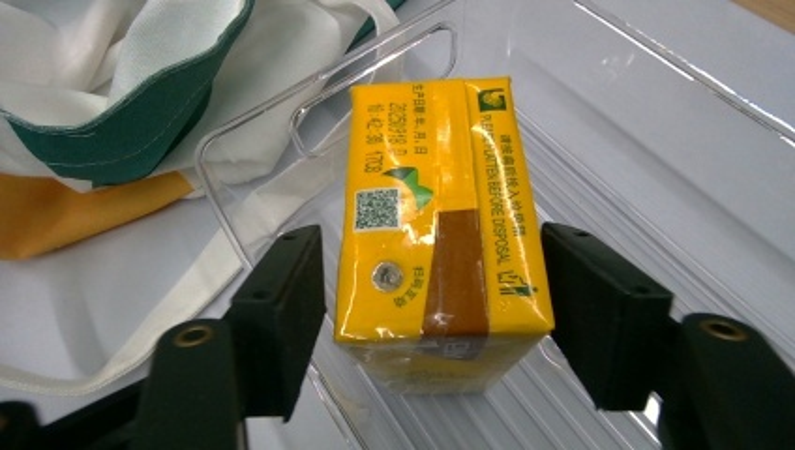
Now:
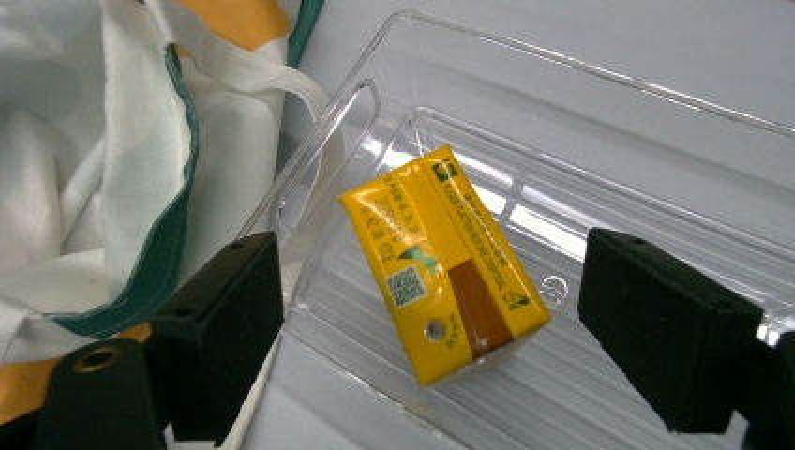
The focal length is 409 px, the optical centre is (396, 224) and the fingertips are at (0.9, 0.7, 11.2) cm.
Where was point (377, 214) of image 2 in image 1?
[385, 117]
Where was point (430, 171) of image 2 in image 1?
[473, 95]
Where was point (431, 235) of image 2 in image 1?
[439, 164]
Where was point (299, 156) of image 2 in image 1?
[343, 64]
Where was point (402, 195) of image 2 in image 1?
[425, 109]
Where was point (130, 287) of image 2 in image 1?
[101, 122]
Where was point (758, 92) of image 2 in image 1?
out of view
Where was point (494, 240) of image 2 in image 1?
[517, 201]
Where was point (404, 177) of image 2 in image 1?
[438, 90]
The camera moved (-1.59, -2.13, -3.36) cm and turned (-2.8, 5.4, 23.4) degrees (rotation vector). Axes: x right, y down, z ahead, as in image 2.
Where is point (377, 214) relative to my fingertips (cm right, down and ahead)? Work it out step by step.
Same point in image 1: (385, 117)
Lens distortion: small
With the camera's turn undone = (385, 117) rotated by (2.8, -5.4, -23.4) degrees = (300, 116)
Disparity in y = 116 - 214 = -98 px
Pixels from centre = 116 - 224 = -108 px
Depth = (focal length · move down - pixels from centre · move ahead) / disparity = (409 · (-2.13) - (-108) · (-3.36)) / (-98) = (-871.17 - 362.88) / (-98) = -1234.05 / (-98) = 12.6 cm
Right of the camera = (x - centre x) · depth / focal length = (377 - 396) · 12.6 / 409 = -0.6 cm
Down from the camera = (y - centre y) · depth / focal length = (214 - 224) · 12.6 / 409 = -0.3 cm
Offset = (right, down, depth) - fingertips = (-0.6, -0.3, 12.6) - (0.9, 0.7, 11.2) = (-1.5, -1.0, 1.4) cm
Between the fingers? no
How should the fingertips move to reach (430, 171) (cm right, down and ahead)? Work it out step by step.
Same point in image 1: (473, 95)
Lens distortion: small
With the camera's turn undone = (473, 95) rotated by (2.8, -5.4, -23.4) degrees = (374, 62)
Disparity in y = 62 - 171 = -109 px
Pixels from centre = 62 - 224 = -162 px
Depth = (focal length · move down - pixels from centre · move ahead) / disparity = (409 · (-2.13) - (-162) · (-3.36)) / (-109) = (-871.17 - 544.32) / (-109) = -1415.49 / (-109) = 13.0 cm
Right of the camera = (x - centre x) · depth / focal length = (430 - 396) · 13.0 / 409 = 1.1 cm
Down from the camera = (y - centre y) · depth / focal length = (171 - 224) · 13.0 / 409 = -1.7 cm
Offset = (right, down, depth) - fingertips = (1.1, -1.7, 13.0) - (0.9, 0.7, 11.2) = (0.2, -2.4, 1.8) cm
Between the fingers? no
